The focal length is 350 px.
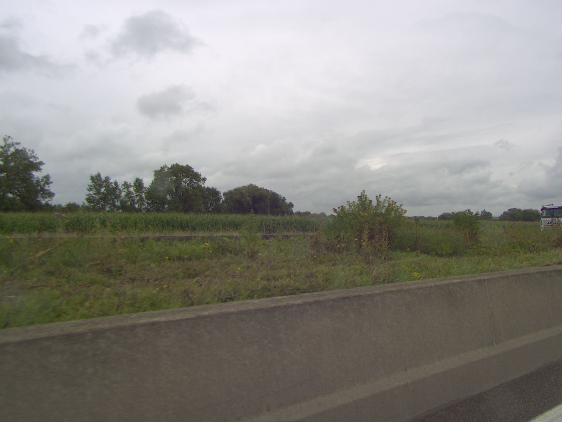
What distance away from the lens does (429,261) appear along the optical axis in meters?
4.45

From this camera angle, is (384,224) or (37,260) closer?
(37,260)

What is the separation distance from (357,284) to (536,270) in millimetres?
2350

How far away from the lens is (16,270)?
3.48 meters

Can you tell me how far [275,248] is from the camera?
5.75 metres

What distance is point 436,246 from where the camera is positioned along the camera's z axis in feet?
18.8

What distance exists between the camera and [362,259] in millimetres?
4641

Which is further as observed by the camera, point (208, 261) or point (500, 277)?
point (208, 261)

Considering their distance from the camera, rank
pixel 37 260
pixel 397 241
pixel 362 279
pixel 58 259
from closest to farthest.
pixel 362 279 → pixel 37 260 → pixel 58 259 → pixel 397 241

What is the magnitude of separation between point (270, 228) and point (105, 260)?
34978 mm

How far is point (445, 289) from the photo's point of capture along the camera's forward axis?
2.98m

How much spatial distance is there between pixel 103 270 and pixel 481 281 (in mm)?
3690

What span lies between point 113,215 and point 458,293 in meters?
34.5

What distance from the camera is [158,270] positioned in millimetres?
3689

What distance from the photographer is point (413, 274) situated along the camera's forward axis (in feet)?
10.6

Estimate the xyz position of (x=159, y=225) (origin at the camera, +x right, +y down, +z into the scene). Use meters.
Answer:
(-11.72, 1.39, 33.50)

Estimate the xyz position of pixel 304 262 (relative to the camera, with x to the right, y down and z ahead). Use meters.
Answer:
(0.31, 0.63, 4.44)

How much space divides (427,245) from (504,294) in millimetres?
2427

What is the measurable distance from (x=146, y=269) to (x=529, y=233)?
26.6ft

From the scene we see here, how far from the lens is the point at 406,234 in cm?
634

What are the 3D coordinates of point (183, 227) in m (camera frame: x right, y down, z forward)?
(-9.81, 1.63, 35.16)

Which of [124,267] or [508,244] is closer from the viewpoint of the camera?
[124,267]

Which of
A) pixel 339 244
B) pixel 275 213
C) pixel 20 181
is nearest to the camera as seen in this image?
pixel 339 244
